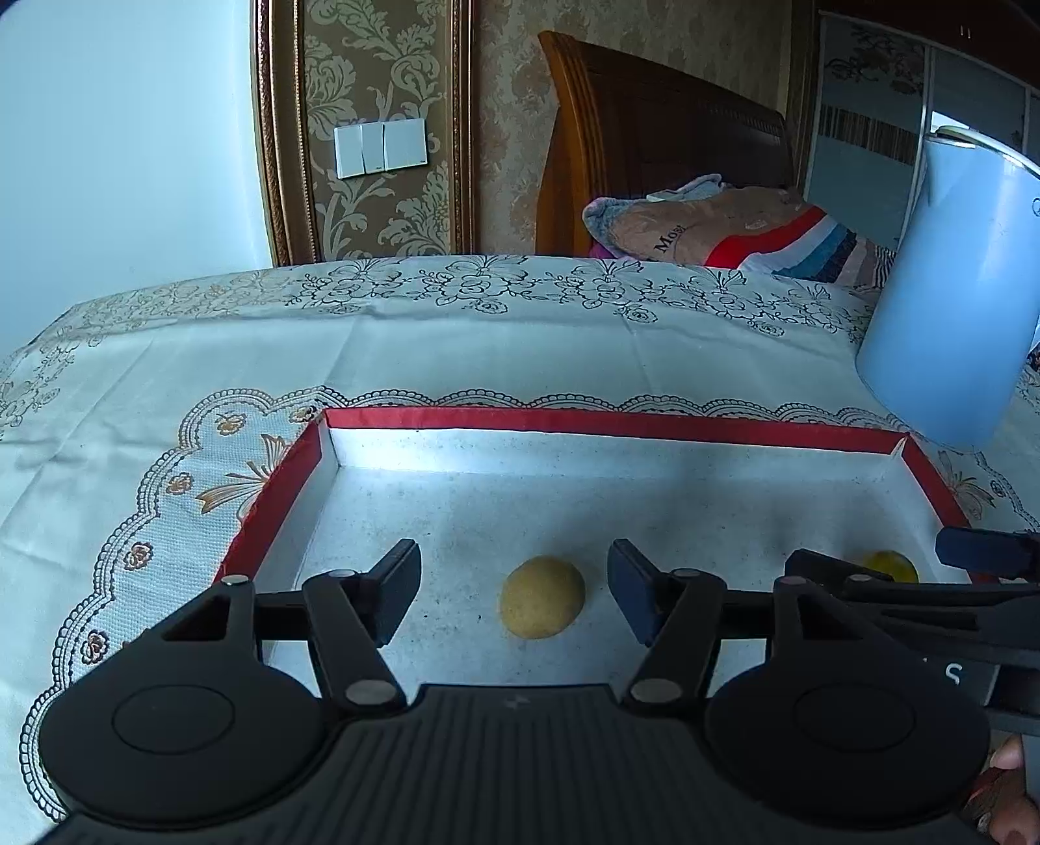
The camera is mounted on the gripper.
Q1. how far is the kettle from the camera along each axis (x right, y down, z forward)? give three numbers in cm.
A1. [29.4, -6.4, 26.2]

